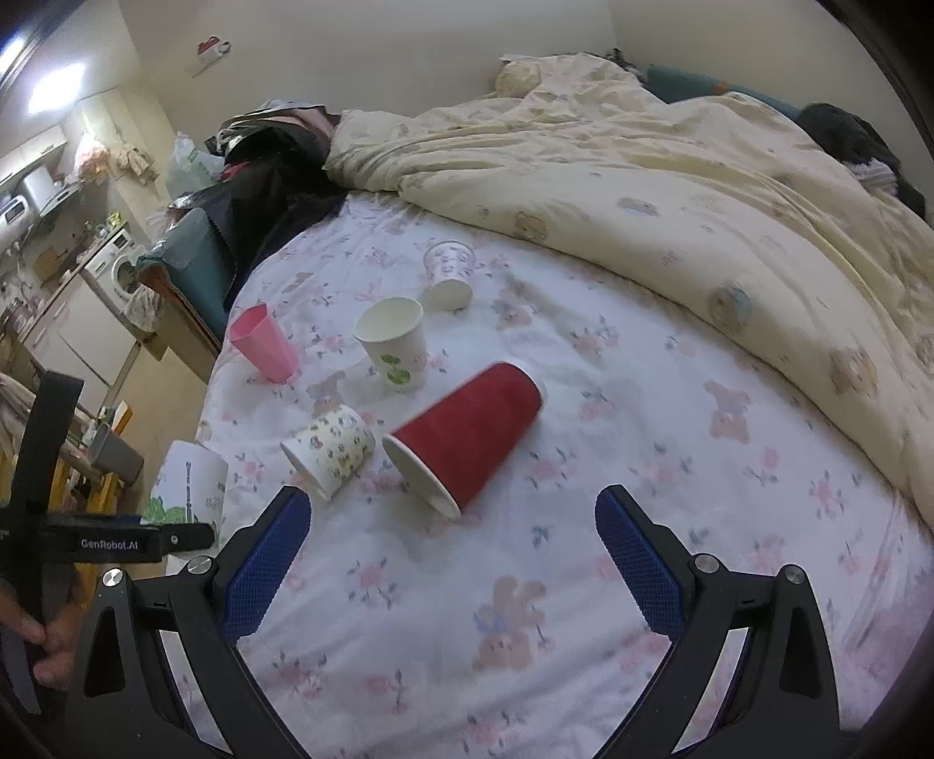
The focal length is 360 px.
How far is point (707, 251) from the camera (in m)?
0.287
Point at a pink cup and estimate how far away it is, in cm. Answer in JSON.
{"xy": [257, 336], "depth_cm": 38.4}
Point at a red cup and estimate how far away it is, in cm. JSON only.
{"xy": [455, 444], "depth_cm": 24.9}
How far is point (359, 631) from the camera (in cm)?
23.5
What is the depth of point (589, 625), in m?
0.201
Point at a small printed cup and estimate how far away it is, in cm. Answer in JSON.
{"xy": [390, 333], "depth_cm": 33.4}
